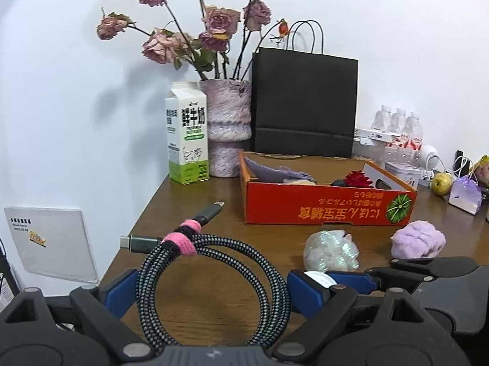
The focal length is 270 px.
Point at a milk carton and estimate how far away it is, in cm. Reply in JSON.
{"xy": [185, 102], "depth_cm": 52.9}
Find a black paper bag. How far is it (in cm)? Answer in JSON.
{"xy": [305, 95], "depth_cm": 55.6}
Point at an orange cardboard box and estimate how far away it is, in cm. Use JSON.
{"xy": [321, 203], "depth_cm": 39.6}
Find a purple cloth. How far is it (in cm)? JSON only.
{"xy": [419, 240], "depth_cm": 27.2}
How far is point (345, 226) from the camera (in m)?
0.409
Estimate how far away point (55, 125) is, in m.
0.713
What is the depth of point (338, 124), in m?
0.570
